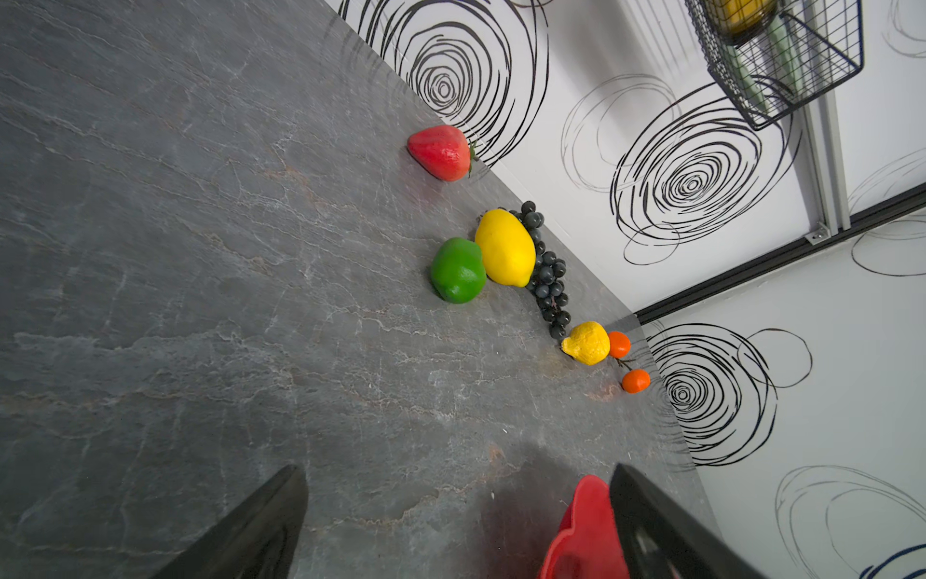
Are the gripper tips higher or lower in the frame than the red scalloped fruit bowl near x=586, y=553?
higher
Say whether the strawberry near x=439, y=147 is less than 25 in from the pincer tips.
yep
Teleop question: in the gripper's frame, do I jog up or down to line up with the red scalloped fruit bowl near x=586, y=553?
down
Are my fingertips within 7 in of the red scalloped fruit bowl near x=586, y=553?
nope
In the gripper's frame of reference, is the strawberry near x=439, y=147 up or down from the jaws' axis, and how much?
up 2.5 in
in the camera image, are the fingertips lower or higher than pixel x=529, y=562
higher
